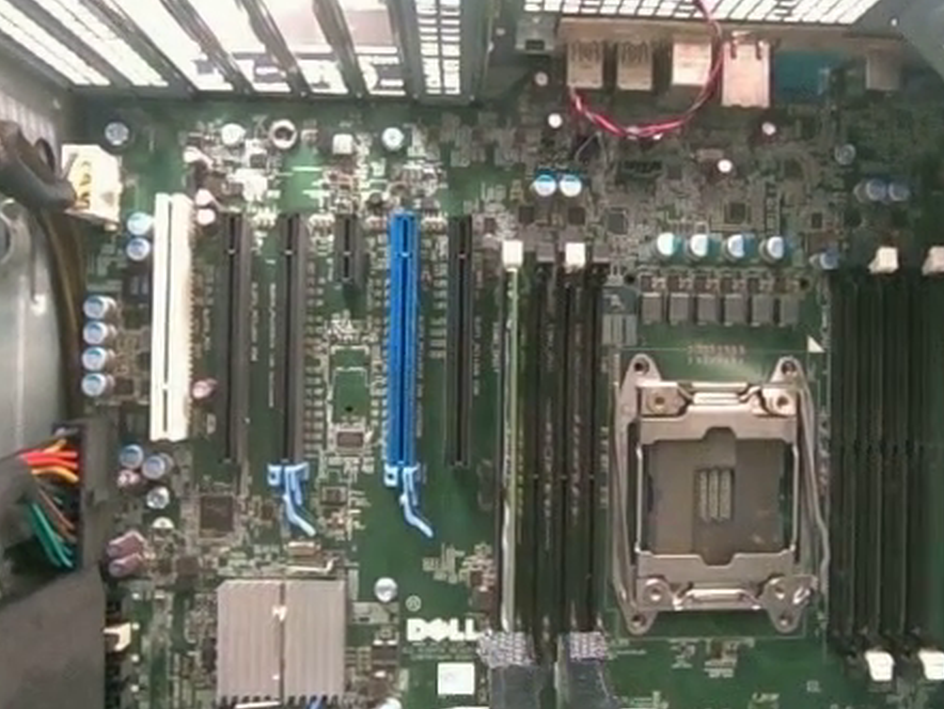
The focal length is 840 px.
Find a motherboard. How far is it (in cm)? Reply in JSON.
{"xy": [451, 379], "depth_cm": 30.8}
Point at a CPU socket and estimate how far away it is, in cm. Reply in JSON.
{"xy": [712, 475], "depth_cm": 31.4}
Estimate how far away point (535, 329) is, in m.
0.311
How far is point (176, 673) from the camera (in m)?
0.304
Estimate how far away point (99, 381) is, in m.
0.297
